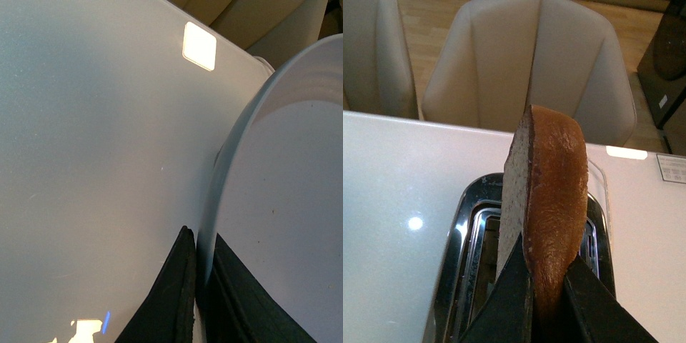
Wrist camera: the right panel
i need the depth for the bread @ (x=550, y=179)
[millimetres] Somewhere near 83 mm.
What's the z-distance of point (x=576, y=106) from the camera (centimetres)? I'd estimate 73.0 cm.
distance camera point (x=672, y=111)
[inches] Somewhere near 65.3 in.
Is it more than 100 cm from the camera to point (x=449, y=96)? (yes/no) No.
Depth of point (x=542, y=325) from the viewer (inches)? About 2.8 in from the camera.
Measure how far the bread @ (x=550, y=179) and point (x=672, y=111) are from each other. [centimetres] My estimate is 186.0 cm.
